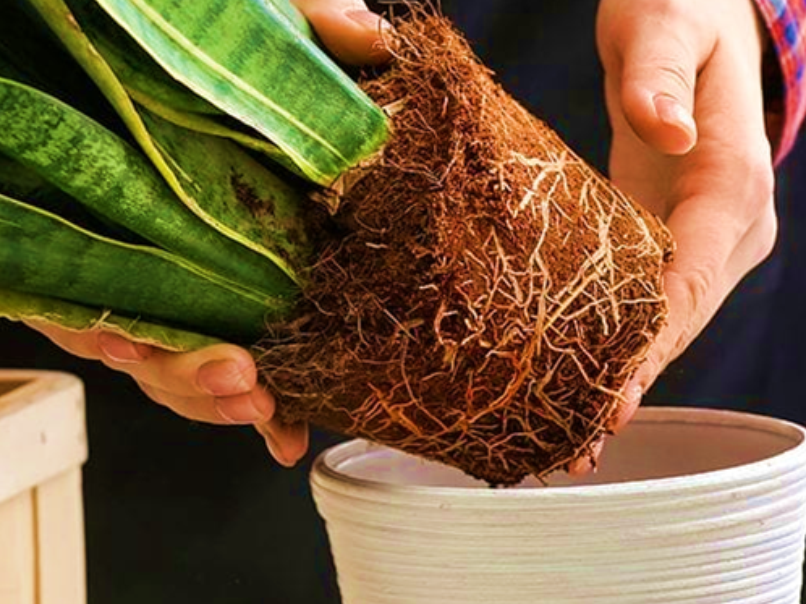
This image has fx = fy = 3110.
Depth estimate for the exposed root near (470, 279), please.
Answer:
36.7 in
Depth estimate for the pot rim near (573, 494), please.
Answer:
35.3 in
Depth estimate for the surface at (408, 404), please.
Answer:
37.4 in
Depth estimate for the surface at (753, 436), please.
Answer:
38.8 in
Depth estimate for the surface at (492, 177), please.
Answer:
37.0 in
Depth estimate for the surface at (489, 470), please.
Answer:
38.5 in
